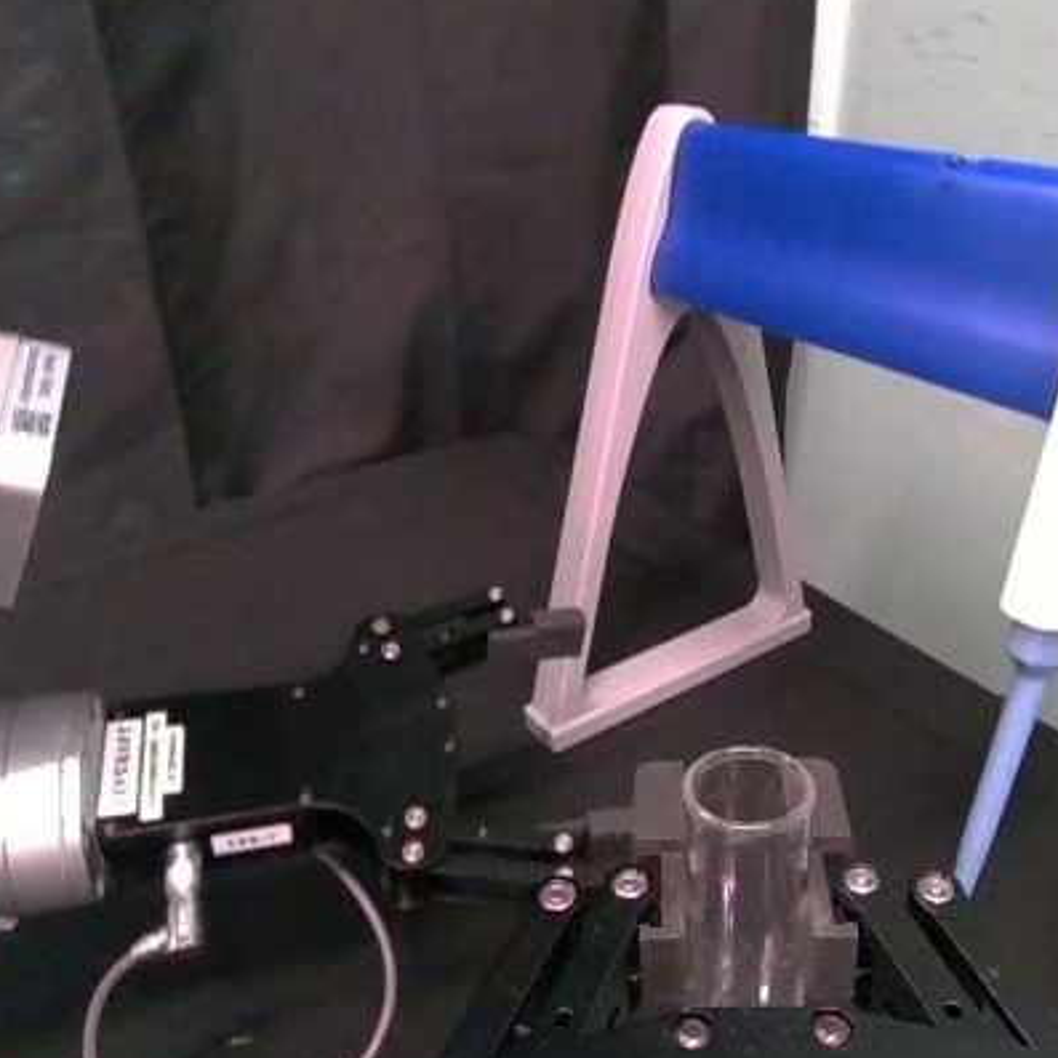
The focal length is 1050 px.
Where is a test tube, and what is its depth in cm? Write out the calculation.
Pixel: (750, 798)
Edge pixels: (688, 876), (806, 876)
Span in pixels = 806 - 688 = 118 px
Physical span ≈ 1.5 cm
Distance = focal length × physical span / span in pixels = 1050 × 1.5 / 118 = 13.3 cm
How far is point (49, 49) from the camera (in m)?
0.566
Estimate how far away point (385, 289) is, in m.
0.731
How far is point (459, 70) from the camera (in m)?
0.691
